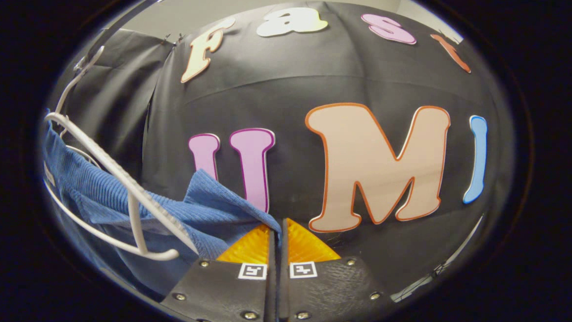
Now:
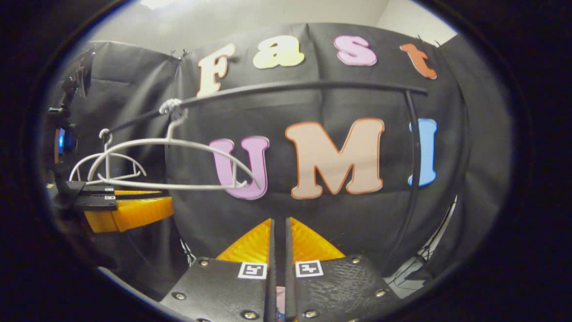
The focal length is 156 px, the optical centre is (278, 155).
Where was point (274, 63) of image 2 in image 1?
[286, 29]
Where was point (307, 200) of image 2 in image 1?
[334, 234]
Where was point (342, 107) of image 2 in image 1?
[393, 86]
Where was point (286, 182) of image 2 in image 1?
[300, 205]
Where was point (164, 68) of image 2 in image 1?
[153, 52]
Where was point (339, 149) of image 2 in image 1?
[396, 152]
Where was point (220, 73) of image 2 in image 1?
[212, 47]
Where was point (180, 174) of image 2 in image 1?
[157, 180]
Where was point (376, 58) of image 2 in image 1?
[414, 39]
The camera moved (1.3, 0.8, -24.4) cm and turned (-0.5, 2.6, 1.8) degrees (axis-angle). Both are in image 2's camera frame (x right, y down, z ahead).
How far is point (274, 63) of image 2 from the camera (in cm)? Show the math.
In image 1: (286, 29)
Lens distortion: too large to triangulate
Estimated depth ≈ 59.0 cm
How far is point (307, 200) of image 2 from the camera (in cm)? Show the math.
In image 1: (334, 234)
Lens distortion: too large to triangulate
Estimated depth ≈ 55.4 cm
